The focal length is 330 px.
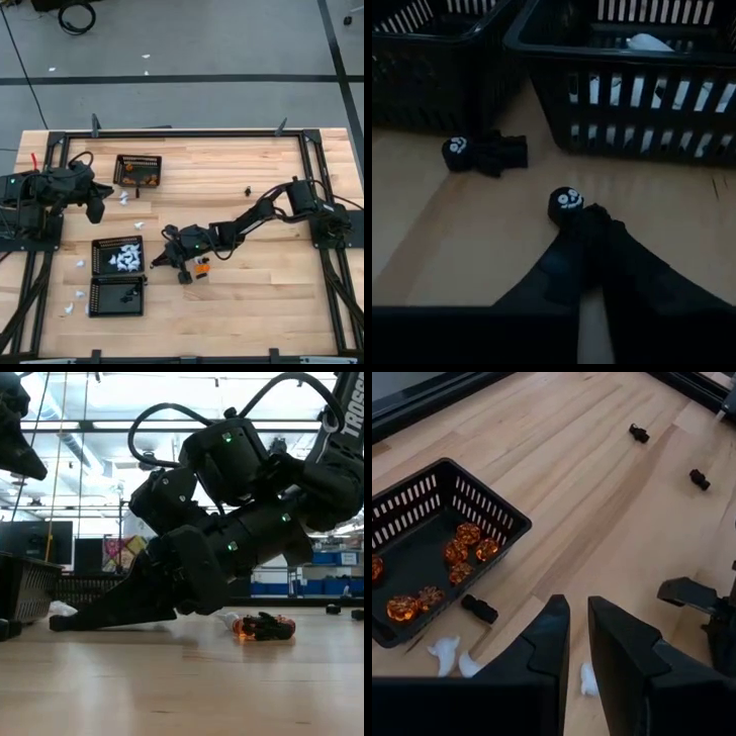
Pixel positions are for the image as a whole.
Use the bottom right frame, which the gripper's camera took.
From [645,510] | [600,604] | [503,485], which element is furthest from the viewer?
[645,510]

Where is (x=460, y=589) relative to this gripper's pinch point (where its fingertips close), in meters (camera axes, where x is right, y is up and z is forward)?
(-0.083, -0.007, 0.144)

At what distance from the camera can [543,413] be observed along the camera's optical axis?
0.490 m

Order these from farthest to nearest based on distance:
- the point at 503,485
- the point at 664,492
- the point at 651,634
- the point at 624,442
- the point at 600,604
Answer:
the point at 624,442
the point at 664,492
the point at 503,485
the point at 600,604
the point at 651,634

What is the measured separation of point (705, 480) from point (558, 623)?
0.475 metres

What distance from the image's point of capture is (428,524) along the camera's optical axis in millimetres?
332

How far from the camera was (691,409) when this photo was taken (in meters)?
0.615

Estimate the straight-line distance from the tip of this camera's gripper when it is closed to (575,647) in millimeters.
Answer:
201

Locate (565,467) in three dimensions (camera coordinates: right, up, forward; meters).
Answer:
(0.015, 0.114, 0.435)

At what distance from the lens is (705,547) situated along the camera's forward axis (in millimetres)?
415

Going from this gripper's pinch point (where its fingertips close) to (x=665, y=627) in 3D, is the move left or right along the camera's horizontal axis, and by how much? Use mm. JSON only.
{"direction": "right", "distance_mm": 105}

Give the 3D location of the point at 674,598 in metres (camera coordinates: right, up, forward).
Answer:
(0.107, -0.040, 0.288)

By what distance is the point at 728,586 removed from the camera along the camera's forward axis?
0.388 meters

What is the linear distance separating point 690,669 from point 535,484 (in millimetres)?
362

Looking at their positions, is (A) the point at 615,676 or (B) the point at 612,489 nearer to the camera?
(A) the point at 615,676

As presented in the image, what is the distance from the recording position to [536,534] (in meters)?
0.361

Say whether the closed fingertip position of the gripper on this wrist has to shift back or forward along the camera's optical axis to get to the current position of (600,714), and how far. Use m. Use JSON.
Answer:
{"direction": "forward", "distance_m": 0.163}

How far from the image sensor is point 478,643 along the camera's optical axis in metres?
0.280

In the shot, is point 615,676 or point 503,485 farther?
point 503,485

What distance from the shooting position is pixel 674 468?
494 millimetres

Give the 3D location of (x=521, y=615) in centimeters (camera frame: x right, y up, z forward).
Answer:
(-2.9, -5.8, 30.4)

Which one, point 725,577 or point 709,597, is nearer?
point 709,597

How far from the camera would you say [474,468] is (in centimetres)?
39.4

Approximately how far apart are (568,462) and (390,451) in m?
0.218

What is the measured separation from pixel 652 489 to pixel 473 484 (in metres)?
0.256

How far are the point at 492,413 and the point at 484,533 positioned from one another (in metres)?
0.218

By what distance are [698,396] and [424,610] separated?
2.089ft
